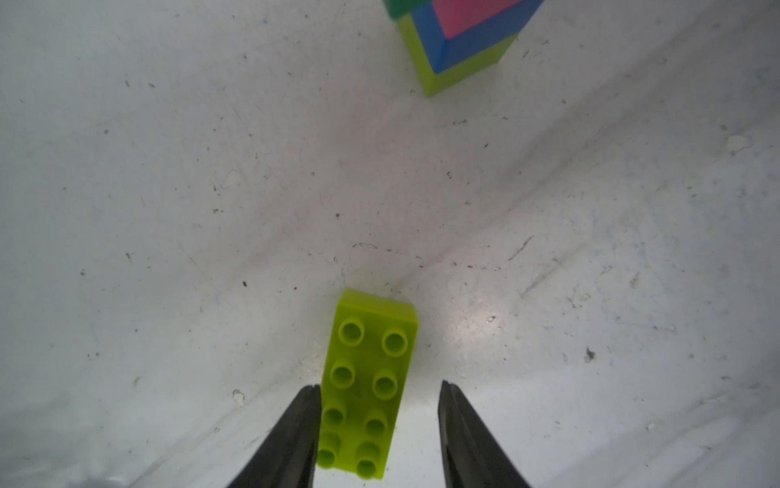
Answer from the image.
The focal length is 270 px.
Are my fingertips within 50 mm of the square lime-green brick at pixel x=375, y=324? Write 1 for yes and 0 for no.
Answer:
1
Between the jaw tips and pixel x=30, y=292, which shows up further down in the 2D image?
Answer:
the jaw tips
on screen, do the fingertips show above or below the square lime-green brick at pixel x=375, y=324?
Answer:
below
